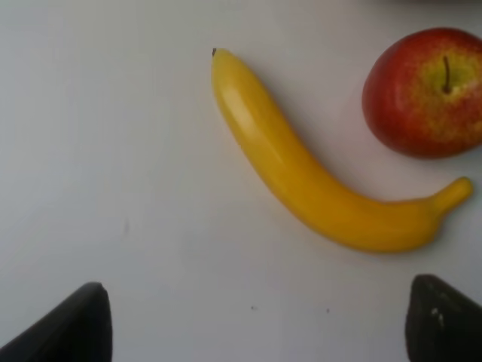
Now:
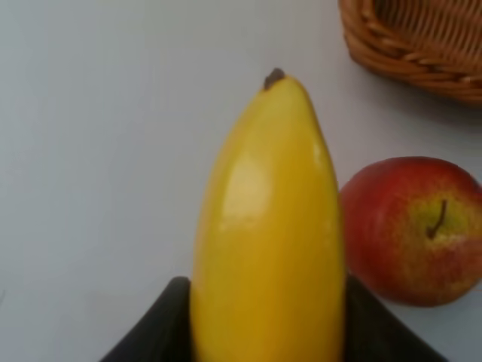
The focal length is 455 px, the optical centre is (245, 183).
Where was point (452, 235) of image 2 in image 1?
[464, 85]
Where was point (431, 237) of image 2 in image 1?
[447, 92]
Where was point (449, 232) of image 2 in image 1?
[461, 84]
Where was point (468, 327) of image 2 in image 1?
out of view
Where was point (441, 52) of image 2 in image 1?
out of view
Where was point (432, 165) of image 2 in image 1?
[432, 32]
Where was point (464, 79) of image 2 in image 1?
out of view
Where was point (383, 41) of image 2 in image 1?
out of view
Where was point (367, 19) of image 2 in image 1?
out of view
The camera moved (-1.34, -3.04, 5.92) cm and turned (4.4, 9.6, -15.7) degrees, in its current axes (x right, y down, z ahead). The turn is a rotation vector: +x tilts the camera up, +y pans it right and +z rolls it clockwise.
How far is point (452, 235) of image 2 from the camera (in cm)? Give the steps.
Match in image 1: (464, 85)
Lens distortion: small
Without the rotation = (464, 85) rotated by (-4.4, -9.6, 15.7) degrees = (388, 174)
Shift in x = 388 - 452 = -64 px
Pixels from centre = 388 - 245 = 143 px
Depth = (focal length * move right - pixels from centre * move ahead) / shift = (455 * (-1.34) - 143 * 5.92) / (-64) = (-609.7 - 846.56) / (-64) = -1456.26 / (-64) = 22.8 cm
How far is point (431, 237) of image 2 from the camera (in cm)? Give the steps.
Match in image 1: (447, 92)
Lens distortion: small
Without the rotation = (447, 92) rotated by (-4.4, -9.6, 15.7) degrees = (372, 176)
Shift in y = 176 - 237 = -61 px
Pixels from centre = 176 - 183 = -7 px
Depth = (focal length * move down - pixels from centre * move ahead) / shift = (455 * (-3.04) - (-7) * 5.92) / (-61) = (-1383.2 - (-41.44)) / (-61) = -1341.76 / (-61) = 22.0 cm
